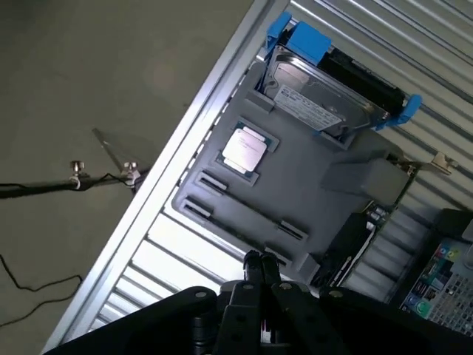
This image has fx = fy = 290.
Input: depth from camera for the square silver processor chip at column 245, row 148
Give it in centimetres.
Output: About 33.6 cm.
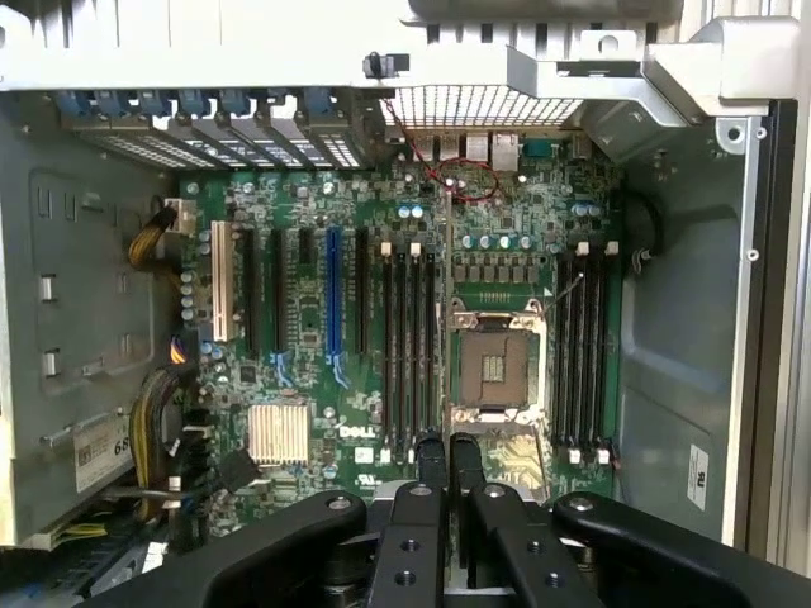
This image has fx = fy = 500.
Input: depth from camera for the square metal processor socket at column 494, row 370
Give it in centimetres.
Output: About 36.6 cm.
